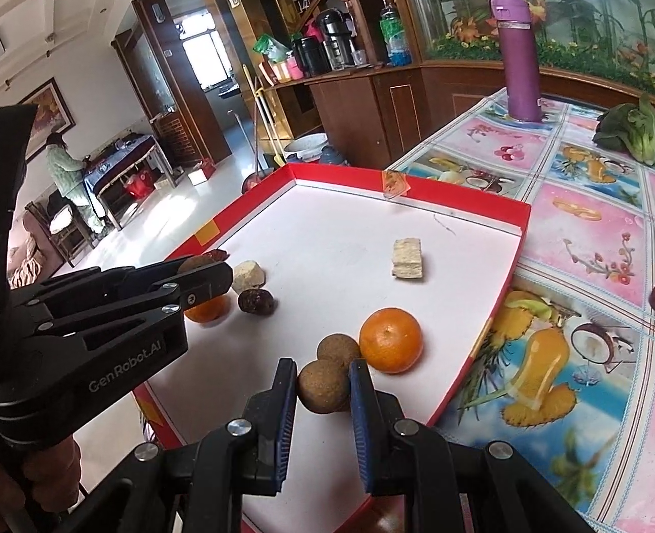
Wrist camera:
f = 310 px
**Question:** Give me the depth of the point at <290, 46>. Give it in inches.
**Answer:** 64.5 in

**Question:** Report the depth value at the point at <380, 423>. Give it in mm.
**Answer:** 78 mm

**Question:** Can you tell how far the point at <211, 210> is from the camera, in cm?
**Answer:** 231.8 cm

